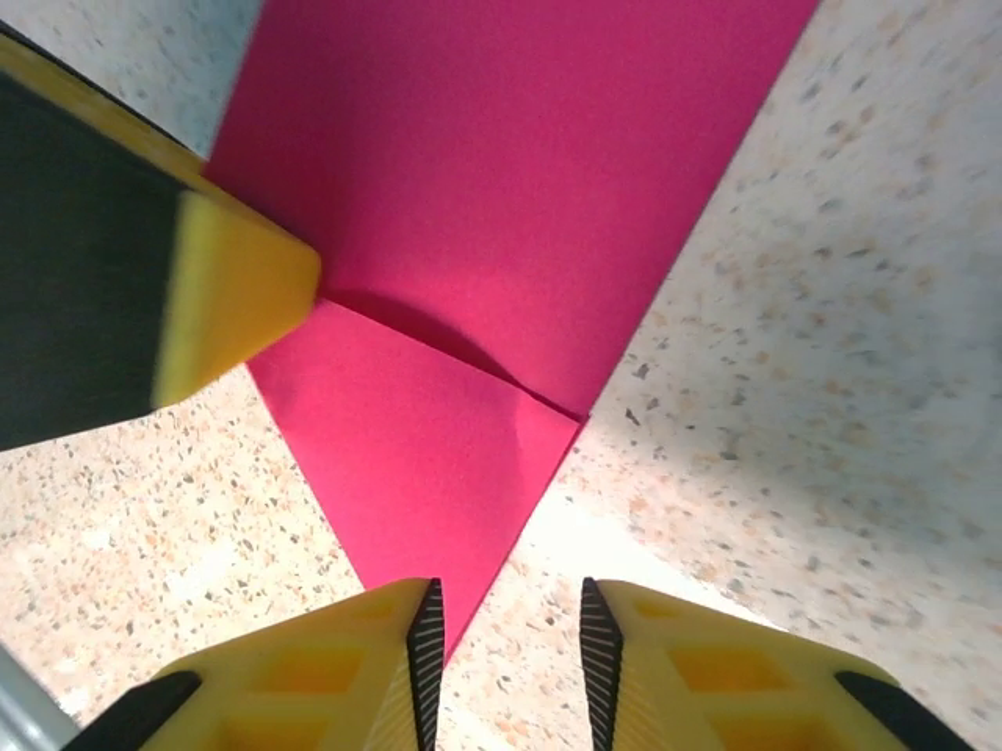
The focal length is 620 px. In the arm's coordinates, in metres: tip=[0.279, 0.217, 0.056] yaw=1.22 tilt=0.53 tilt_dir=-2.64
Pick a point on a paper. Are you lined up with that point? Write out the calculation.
Paper: at (498, 168)
Spot straight below the gripper: (601, 511)
Error right in the picture ~ -0.019 m
Error up in the picture ~ 0.074 m
Picture right, in the arm's axes = (cos(yaw), sin(yaw)) = (cos(1.22), sin(1.22)) = (0.344, 0.939)
Picture up, in the arm's axes = (-sin(yaw), cos(yaw)) = (-0.939, 0.344)
Move = error right * picture right + error up * picture up = -0.019 * (0.344, 0.939) + 0.074 * (-0.939, 0.344) = (-0.076, 0.008) m
Target = tip + move = (0.279, 0.217) + (-0.076, 0.008) = (0.203, 0.225) m
Length of the move = sqrt((-0.076)**2 + 0.008**2) = 0.076 m
Lined up (within 0.02 m)? 0.076 >= 0.02, so no
